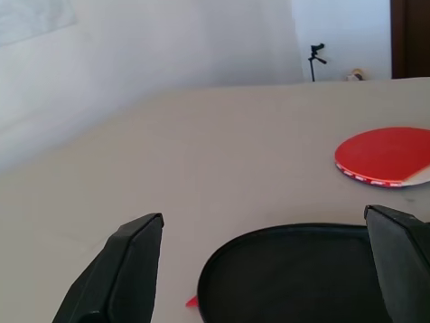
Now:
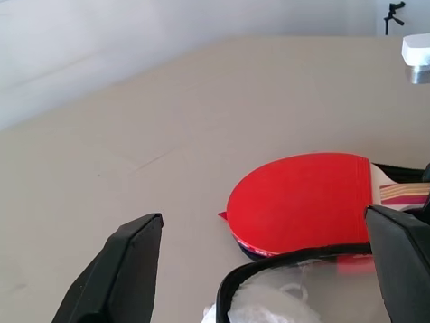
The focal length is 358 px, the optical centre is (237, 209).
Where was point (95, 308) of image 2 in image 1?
on the gripper
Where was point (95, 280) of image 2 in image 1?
on the gripper
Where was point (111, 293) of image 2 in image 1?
on the gripper
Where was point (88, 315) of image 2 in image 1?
on the gripper
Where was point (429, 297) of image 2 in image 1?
on the gripper
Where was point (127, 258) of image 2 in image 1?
on the gripper
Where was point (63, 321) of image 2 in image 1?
on the gripper
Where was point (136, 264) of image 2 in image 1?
on the gripper
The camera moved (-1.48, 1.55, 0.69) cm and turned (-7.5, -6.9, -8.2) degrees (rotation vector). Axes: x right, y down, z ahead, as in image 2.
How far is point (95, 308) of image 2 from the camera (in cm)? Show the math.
Match in image 1: it moves with the camera, so can't triangulate
Depth ≈ 7.6 cm
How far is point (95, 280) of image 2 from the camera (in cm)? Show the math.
Match in image 1: it moves with the camera, so can't triangulate
Depth ≈ 8.4 cm
